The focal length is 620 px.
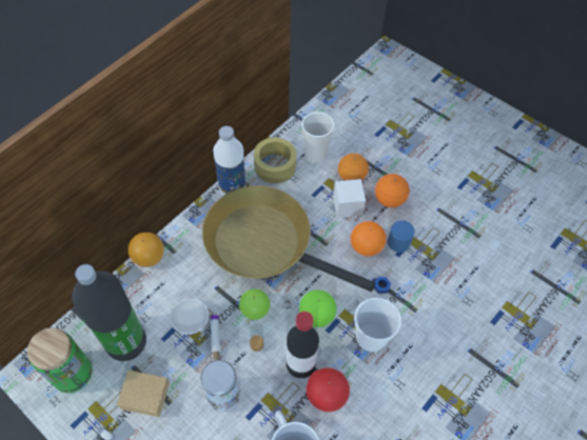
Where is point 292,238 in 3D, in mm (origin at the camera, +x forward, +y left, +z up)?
(1393, 3, -42)

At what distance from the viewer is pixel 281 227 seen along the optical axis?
4.617ft

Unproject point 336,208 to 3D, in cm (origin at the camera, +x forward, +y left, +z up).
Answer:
(142.2, -9.8, 2.5)

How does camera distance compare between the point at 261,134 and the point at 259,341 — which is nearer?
the point at 259,341

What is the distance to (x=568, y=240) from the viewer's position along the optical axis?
4.619ft

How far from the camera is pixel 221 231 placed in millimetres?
1400

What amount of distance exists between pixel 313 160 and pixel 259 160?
0.14 meters

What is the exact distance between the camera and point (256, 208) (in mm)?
1434

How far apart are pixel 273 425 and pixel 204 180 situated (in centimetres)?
116.9

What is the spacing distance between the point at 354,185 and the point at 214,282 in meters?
0.38

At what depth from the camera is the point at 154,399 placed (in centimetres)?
115.7

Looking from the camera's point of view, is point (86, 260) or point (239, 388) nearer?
point (239, 388)

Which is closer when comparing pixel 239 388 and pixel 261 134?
pixel 239 388

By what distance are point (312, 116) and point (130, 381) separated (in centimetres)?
72.3

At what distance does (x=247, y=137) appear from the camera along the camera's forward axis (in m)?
2.23

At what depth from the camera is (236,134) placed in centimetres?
216.2

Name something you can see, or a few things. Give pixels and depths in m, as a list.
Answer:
- bottle (301, 346): 1.093 m
- marker (215, 336): 1.248 m
- pan (263, 236): 1.394 m
- bowl (189, 316): 1.285 m

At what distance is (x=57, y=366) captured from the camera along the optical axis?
1079 mm
